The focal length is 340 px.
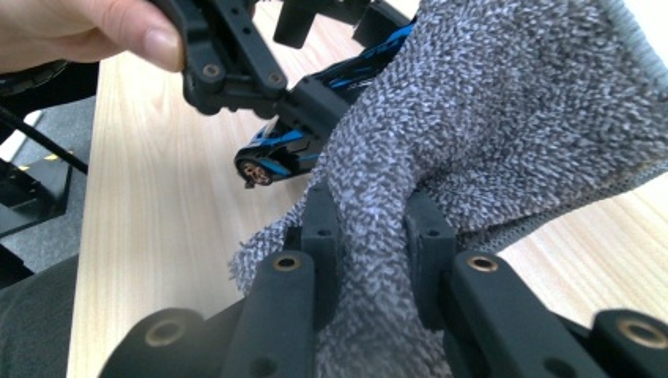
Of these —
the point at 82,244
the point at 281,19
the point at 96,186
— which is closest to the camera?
the point at 281,19

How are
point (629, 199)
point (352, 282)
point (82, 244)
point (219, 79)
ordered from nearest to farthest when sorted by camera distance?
point (352, 282) < point (219, 79) < point (629, 199) < point (82, 244)

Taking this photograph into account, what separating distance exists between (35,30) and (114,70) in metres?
0.300

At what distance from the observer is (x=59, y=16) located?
14.2cm

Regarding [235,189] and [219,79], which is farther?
[235,189]

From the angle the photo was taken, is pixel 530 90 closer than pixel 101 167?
Yes

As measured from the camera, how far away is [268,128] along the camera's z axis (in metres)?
0.193

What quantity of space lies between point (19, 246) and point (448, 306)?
5.013ft

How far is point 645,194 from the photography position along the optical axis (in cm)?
21.6

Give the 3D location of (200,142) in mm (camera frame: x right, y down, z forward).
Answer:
(-120, -42, 310)

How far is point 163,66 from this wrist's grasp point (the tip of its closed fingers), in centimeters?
9.1

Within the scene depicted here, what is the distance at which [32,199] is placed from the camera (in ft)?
4.032

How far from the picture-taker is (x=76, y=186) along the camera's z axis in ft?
4.172

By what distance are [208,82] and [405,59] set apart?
0.217 ft

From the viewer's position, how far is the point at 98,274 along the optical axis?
244 mm

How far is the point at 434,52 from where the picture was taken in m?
0.091

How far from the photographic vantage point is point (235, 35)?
0.128 meters

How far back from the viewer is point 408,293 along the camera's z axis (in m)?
0.081

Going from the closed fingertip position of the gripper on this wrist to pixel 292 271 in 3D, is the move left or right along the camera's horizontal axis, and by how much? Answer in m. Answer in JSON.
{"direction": "left", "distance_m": 0.017}

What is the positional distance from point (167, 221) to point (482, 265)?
24.9cm

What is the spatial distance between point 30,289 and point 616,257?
1.455ft

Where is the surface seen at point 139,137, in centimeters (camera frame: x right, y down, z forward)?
(-18.7, -4.9, 32.8)

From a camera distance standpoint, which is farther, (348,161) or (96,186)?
(96,186)

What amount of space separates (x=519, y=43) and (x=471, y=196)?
4.3cm

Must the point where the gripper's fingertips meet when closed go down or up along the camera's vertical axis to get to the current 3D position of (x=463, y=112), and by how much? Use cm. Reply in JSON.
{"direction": "up", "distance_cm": 2.7}

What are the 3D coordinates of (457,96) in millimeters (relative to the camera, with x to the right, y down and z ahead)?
(33, -24, 91)

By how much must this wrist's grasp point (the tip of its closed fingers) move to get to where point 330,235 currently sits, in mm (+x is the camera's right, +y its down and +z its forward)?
(-10, 4, -36)
